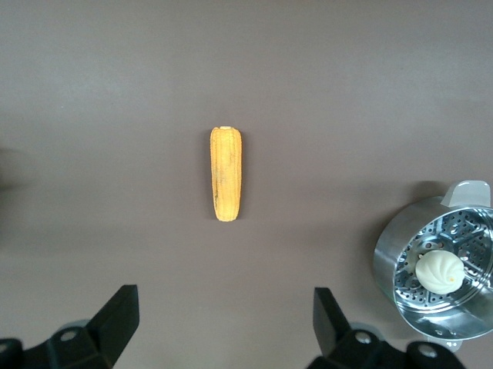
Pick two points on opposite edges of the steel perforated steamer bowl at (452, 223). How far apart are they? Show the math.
Physical size ~ 25.1 cm
Edges: (433, 197), (433, 337)
Apparent size = 337 - 197 = 140 px
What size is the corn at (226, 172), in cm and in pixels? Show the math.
Physical size ~ 15.4 cm
Edges: (226, 126), (226, 221)
Apparent size = 221 - 126 = 95 px
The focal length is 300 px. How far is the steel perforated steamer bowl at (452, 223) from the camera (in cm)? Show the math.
Depth = focal length * physical size / apparent size = 300 * 25.1 / 140 = 53.8 cm
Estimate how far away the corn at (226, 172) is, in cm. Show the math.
Depth = focal length * physical size / apparent size = 300 * 15.4 / 95 = 48.6 cm
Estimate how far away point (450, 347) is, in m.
0.579
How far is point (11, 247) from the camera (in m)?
0.532
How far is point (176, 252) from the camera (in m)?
0.543
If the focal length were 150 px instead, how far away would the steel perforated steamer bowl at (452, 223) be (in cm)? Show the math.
Depth = focal length * physical size / apparent size = 150 * 25.1 / 140 = 26.9 cm
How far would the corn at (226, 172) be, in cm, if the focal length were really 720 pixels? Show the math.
Depth = focal length * physical size / apparent size = 720 * 15.4 / 95 = 116.7 cm
